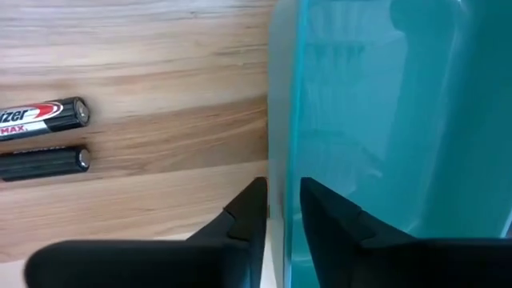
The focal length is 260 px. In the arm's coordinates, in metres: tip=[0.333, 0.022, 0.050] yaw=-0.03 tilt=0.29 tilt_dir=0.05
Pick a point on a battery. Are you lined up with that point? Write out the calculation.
Battery: at (30, 120)
Spot straight below the gripper: (254, 157)
Offset right in the image ≈ -0.103 m
Offset up in the image ≈ 0.029 m
Image right, in the arm's axes = (cos(yaw), sin(yaw)) = (cos(-0.03), sin(-0.03)) = (1.000, -0.030)
Image up, in the arm's axes = (-sin(yaw), cos(yaw)) = (0.030, 1.000)
Move = offset right * image right + offset up * image up = -0.103 * (1.000, -0.030) + 0.029 * (0.030, 1.000) = (-0.102, 0.032) m
Goal = tip + move = (0.333, 0.022) + (-0.102, 0.032) = (0.231, 0.054) m
Distance to move = sqrt((-0.102)^2 + 0.032^2) = 0.107 m
Lined up (within 0.02 m)? 0.107 >= 0.02, so no
